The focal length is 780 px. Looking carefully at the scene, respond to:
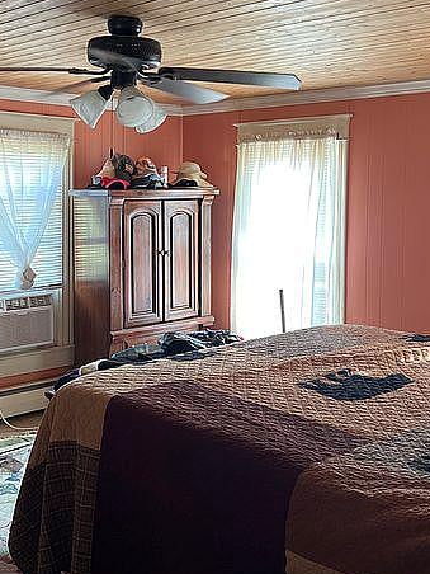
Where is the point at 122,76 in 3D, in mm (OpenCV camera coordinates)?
(-388, -881, 3218)

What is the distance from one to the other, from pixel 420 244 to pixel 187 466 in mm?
3086

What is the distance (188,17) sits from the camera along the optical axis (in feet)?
10.9

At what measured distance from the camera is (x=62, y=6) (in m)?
3.12

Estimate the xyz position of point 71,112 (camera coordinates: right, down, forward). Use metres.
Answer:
(-1.07, -1.30, 5.73)

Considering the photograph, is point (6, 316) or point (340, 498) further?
point (6, 316)

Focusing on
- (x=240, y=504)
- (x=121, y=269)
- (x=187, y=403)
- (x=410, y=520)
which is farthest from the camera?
(x=121, y=269)

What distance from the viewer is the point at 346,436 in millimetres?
2575

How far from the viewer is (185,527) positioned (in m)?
2.57

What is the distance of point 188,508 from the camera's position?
258 centimetres

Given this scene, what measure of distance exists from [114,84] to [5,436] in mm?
2864

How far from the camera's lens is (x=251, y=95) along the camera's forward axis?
5.89 meters

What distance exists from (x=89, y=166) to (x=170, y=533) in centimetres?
381

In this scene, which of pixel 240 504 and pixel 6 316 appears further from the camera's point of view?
pixel 6 316

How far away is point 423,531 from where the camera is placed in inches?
78.9

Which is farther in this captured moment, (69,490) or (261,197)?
(261,197)

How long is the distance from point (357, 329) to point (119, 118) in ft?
5.87

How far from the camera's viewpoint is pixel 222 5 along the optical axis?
3.14 meters

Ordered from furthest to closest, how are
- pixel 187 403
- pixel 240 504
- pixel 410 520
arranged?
1. pixel 187 403
2. pixel 240 504
3. pixel 410 520

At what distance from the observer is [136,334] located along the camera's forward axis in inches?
221

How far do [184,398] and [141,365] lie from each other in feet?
1.93

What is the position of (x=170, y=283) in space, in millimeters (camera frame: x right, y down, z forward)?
(-335, -26, 5889)

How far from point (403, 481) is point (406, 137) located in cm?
343
